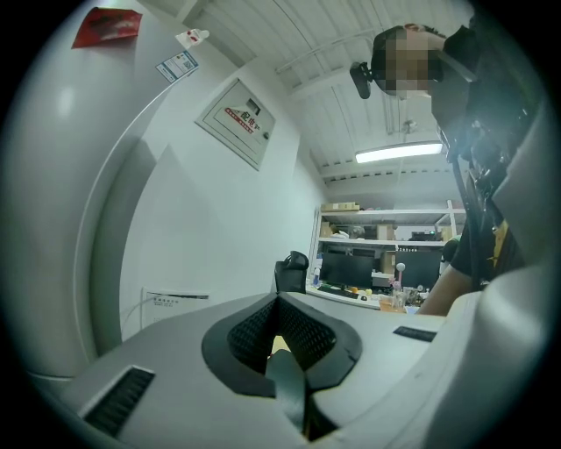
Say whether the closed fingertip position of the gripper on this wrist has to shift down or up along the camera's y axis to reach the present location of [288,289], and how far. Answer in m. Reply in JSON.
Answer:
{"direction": "down", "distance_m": 0.506}

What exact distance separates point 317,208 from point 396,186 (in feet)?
5.452

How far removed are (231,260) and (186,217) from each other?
0.326 m

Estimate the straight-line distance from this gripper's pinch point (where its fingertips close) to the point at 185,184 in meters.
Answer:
0.610

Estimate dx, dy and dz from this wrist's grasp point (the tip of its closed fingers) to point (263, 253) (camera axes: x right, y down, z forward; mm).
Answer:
(-116, 143, 781)

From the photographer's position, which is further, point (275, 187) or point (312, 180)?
point (312, 180)

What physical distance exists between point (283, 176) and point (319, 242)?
1.318 m

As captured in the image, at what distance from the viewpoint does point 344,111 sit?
129.9cm

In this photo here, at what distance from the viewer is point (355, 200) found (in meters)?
2.590

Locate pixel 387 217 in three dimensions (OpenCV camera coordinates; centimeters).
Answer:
(161.7, -11.1, 166.1)

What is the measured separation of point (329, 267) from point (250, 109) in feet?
5.791

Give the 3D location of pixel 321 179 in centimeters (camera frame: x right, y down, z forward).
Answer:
(83.4, -89.6, 247.9)

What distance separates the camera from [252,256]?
2.680 ft

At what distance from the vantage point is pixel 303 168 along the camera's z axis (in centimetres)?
185.3

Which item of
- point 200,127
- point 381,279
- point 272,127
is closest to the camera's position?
point 200,127

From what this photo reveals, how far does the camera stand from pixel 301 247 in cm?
177.1

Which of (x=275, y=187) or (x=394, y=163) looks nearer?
(x=275, y=187)

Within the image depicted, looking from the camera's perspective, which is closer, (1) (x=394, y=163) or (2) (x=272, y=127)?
(2) (x=272, y=127)

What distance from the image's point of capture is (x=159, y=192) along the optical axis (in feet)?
1.353

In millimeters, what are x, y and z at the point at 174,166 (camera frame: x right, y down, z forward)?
(-443, -248, 449)

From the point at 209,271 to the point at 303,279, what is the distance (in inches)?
38.66

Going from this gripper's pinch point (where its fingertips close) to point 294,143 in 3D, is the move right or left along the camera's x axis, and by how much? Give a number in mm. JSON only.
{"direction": "right", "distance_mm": 152}

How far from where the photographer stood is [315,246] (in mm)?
1985

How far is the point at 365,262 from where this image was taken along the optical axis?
1308 mm

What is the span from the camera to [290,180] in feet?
3.763

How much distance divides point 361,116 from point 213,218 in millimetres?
2083

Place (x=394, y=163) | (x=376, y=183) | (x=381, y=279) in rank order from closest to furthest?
1. (x=381, y=279)
2. (x=394, y=163)
3. (x=376, y=183)
